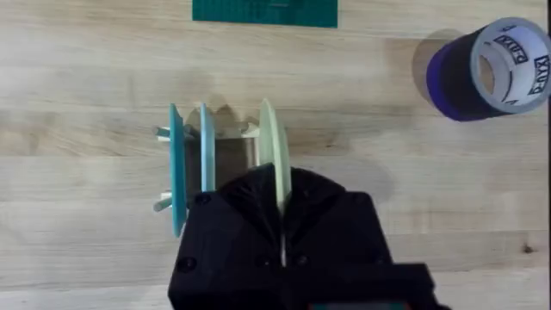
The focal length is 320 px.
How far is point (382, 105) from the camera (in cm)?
36.6
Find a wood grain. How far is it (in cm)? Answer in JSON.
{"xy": [104, 59], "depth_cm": 33.2}
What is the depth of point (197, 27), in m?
0.343
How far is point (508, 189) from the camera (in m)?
0.383
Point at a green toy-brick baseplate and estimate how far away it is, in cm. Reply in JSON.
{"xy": [314, 13], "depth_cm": 35.7}
